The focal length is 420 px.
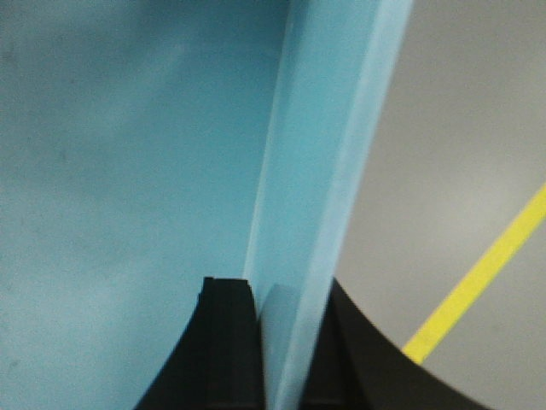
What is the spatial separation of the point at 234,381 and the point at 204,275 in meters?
0.122

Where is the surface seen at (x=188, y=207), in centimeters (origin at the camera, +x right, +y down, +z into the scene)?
(-3.8, 0.8, 18.9)

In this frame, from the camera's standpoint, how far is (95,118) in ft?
0.571

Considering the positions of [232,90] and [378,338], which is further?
[232,90]

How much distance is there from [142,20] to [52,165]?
0.070 meters

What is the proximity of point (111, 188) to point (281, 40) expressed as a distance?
0.094m

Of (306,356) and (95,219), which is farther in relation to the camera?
(95,219)

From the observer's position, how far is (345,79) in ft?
0.238

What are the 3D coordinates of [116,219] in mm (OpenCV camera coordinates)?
(-68, 13, 185)

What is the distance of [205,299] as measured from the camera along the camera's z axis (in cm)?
10.3

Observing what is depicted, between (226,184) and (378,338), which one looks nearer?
(378,338)

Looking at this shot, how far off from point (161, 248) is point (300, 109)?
10.8 cm

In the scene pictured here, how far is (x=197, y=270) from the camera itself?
0.196 m

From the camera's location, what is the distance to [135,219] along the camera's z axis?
0.186 metres

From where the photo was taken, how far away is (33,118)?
17.1cm

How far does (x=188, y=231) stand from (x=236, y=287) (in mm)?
87

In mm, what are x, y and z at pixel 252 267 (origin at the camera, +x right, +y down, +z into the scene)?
(-8, 31, 168)

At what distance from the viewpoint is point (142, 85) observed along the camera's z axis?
174 mm

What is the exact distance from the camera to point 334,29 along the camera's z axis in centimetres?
8.9

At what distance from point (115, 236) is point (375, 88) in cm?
15.3

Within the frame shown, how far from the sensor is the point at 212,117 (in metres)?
0.181
